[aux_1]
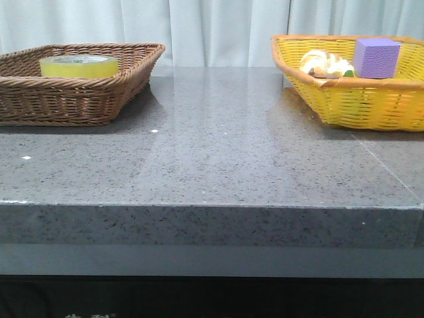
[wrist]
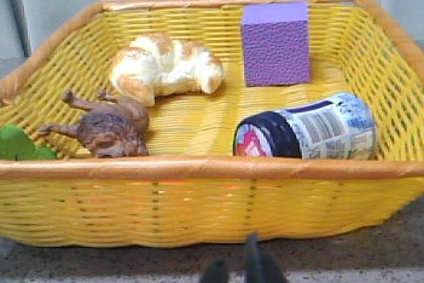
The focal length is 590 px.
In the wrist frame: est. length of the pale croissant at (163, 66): 9.5 centimeters.
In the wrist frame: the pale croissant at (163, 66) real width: 5.5 centimeters.
